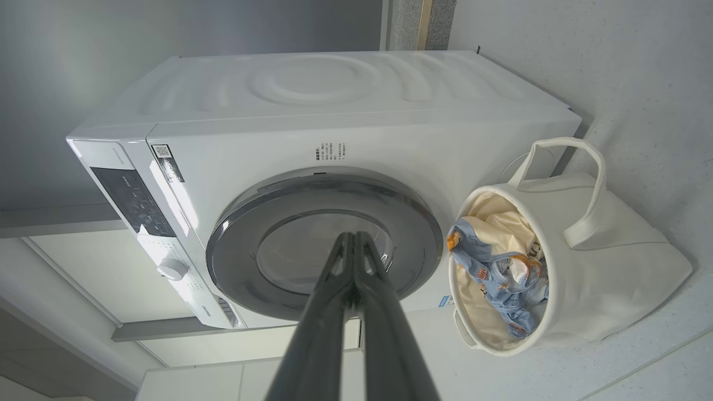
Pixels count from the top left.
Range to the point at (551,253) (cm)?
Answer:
Its depth is about 32.6 cm.
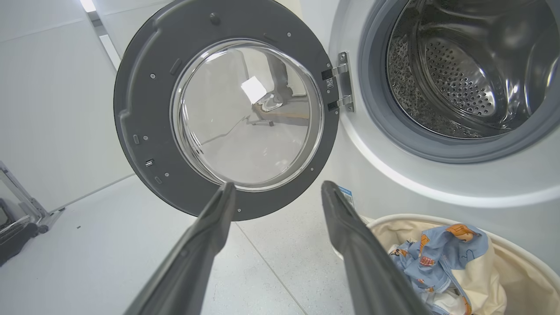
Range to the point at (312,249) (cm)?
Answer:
Its depth is about 72.4 cm.
